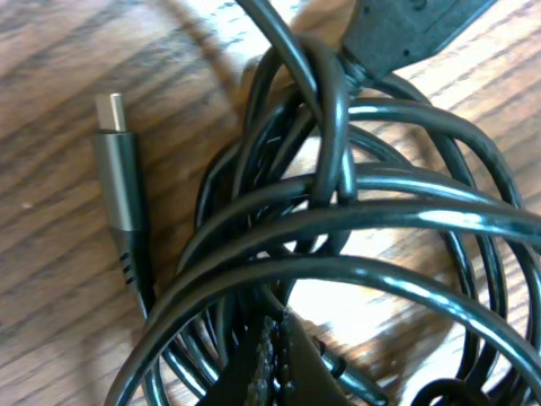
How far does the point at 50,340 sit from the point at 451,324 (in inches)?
4.74

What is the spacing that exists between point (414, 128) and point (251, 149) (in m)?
0.047

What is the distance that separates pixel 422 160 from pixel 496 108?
27mm

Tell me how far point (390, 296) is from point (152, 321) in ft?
0.233

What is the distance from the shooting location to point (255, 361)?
67 mm

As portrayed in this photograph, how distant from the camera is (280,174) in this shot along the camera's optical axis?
0.079 metres

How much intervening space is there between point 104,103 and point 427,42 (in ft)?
0.207

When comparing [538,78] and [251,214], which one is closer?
[251,214]

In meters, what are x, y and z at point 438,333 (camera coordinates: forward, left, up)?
(0.122, -0.057, -0.044)

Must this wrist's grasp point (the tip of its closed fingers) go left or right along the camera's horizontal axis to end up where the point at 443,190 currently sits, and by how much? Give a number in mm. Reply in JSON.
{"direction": "right", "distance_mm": 34}

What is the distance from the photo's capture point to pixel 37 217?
0.082 meters

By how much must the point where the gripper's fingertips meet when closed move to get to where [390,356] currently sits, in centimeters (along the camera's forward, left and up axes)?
(2.5, -3.8, -1.7)

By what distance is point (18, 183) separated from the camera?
0.259ft

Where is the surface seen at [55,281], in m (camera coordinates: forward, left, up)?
(0.087, 0.050, -0.018)

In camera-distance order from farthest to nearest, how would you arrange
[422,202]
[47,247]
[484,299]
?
[484,299] > [47,247] > [422,202]

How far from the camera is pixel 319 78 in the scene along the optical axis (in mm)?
64

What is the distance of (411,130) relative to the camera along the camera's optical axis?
3.79 inches

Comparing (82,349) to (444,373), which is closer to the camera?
(82,349)

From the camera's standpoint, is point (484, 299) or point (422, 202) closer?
point (422, 202)

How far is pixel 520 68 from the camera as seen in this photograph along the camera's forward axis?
0.326ft

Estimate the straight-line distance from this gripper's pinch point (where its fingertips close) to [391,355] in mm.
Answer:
49

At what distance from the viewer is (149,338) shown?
0.075 metres

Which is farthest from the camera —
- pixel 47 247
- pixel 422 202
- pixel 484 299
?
pixel 484 299

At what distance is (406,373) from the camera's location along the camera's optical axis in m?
0.124

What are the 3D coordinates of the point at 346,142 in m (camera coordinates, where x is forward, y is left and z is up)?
(0.064, -0.013, 0.011)

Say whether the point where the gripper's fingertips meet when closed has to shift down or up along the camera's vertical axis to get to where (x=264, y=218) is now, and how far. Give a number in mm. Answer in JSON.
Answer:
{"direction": "up", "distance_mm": 31}

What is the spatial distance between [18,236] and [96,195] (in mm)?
19
